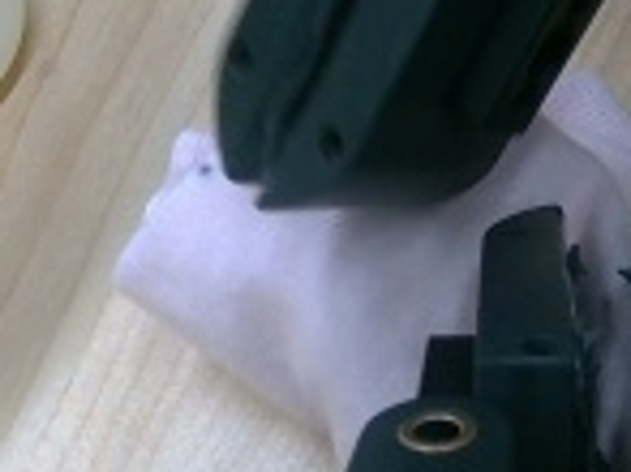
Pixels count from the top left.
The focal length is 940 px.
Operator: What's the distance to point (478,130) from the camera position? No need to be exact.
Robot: Roughly 9 cm
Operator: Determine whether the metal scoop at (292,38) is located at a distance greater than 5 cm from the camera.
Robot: No metal scoop visible
